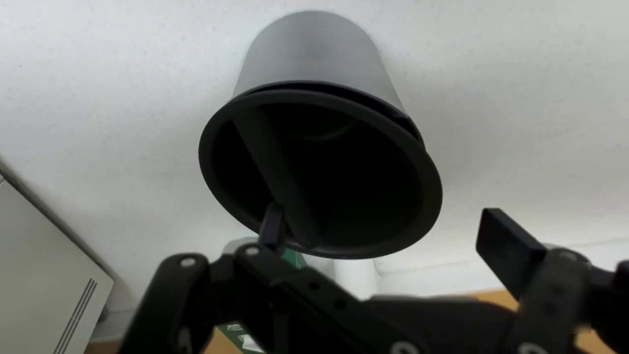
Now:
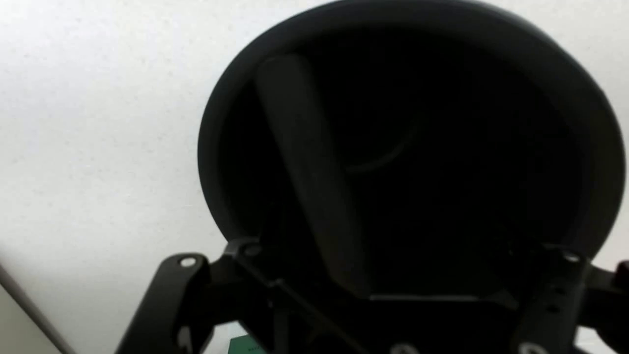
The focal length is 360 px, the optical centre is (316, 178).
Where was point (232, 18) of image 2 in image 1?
[215, 21]
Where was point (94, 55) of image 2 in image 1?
[105, 49]
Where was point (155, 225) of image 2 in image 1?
[164, 175]
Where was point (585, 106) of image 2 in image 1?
[417, 151]
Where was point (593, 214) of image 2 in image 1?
[431, 202]
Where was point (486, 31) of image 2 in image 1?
[360, 113]
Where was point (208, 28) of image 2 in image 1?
[196, 29]
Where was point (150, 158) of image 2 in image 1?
[157, 126]
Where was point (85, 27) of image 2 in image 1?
[96, 28]
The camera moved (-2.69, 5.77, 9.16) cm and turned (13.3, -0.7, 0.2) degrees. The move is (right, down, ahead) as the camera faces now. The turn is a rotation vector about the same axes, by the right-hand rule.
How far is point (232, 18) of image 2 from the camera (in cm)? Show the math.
In image 1: (215, 21)
Lens distortion: small
Corrected for the turn = (215, 21) rotated by (-13.3, 0.7, -0.2) degrees = (226, 113)
Parallax in y = 113 - 18 = 95 px
Pixels from centre = 113 - 178 = -65 px
Depth = (focal length * move down - pixels from centre * move ahead) / parallax = (360 * 5.77 - (-65) * 9.16) / 95 = (2077.2 - (-595.4)) / 95 = 2672.6 / 95 = 28.1 cm
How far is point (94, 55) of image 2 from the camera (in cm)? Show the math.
In image 1: (105, 49)
Lens distortion: small
Corrected for the turn = (105, 49) rotated by (-13.3, 0.7, -0.2) degrees = (121, 139)
Parallax in y = 139 - 55 = 84 px
Pixels from centre = 139 - 178 = -39 px
Depth = (focal length * move down - pixels from centre * move ahead) / parallax = (360 * 5.77 - (-39) * 9.16) / 84 = (2077.2 - (-357.24)) / 84 = 2434.44 / 84 = 29.0 cm
